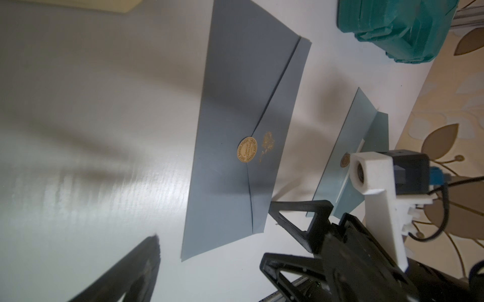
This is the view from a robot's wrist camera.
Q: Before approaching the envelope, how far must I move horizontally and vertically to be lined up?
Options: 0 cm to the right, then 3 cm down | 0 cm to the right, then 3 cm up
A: 0 cm to the right, then 3 cm up
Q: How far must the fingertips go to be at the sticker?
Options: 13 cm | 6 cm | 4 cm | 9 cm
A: 9 cm
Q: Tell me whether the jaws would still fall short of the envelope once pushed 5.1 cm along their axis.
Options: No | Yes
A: Yes
